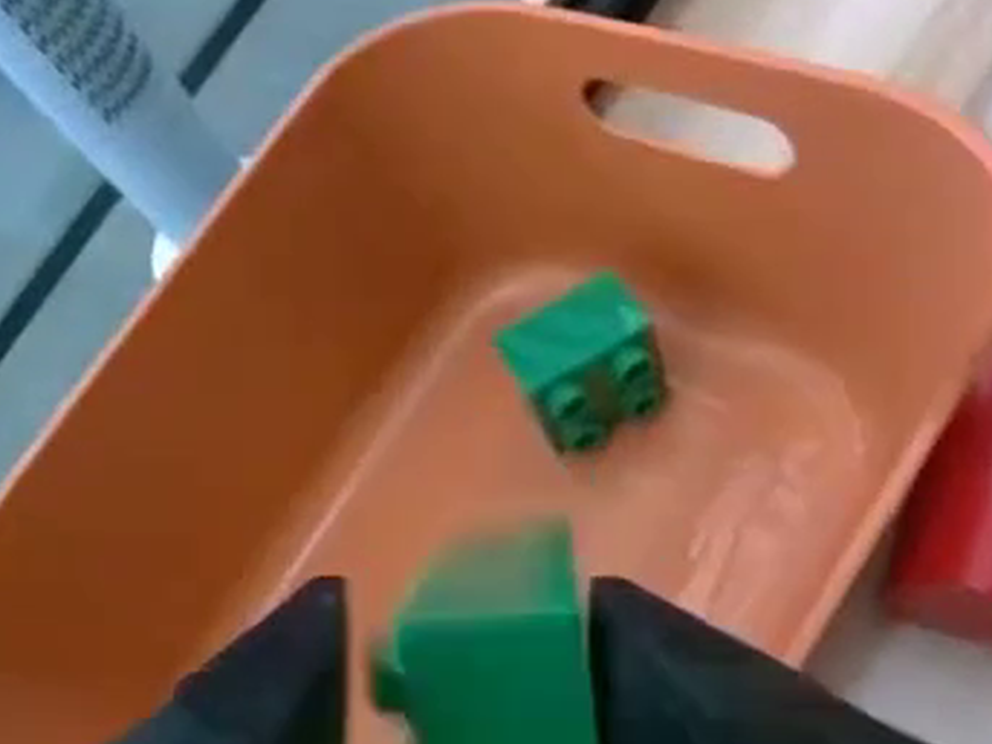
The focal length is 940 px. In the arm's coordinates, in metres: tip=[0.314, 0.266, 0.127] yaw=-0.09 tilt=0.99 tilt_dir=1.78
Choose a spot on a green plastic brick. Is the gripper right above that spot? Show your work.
Green plastic brick: pixel (490, 719)
Where the gripper would land: (476, 624)
Error right in the picture ≈ 0.003 m
Error up in the picture ≈ -0.015 m
Picture right, in the arm's axes = (cos(yaw), sin(yaw)) = (cos(-0.09), sin(-0.09)) = (0.996, -0.090)
Picture up, in the arm's axes = (-sin(yaw), cos(yaw)) = (0.090, 0.996)
Move = error right × picture right + error up × picture up = 0.003 × (0.996, -0.090) + (-0.015) × (0.090, 0.996) = (0.002, -0.015) m
Goal = tip + move = (0.314, 0.266) + (0.002, -0.015) = (0.316, 0.251) m
Length of the move = √(0.002² + (-0.015)²) = 0.015 m
Lined up (within 0.02 m)? 0.015 < 0.02, so yes
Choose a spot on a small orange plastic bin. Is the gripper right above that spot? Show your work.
Small orange plastic bin: pixel (322, 308)
Where the gripper would land: (476, 624)
Error right in the picture ≈ -0.055 m
Error up in the picture ≈ 0.115 m
Picture right, in the arm's axes = (cos(yaw), sin(yaw)) = (cos(-0.09), sin(-0.09)) = (0.996, -0.090)
Picture up, in the arm's axes = (-sin(yaw), cos(yaw)) = (0.090, 0.996)
Move = error right × picture right + error up × picture up = -0.055 × (0.996, -0.090) + 0.115 × (0.090, 0.996) = (-0.044, 0.119) m
Goal = tip + move = (0.314, 0.266) + (-0.044, 0.119) = (0.270, 0.385) m
Length of the move = √((-0.044)² + 0.119²) = 0.127 m
Lined up (within 0.02 m)? 0.127 ≥ 0.02, so no
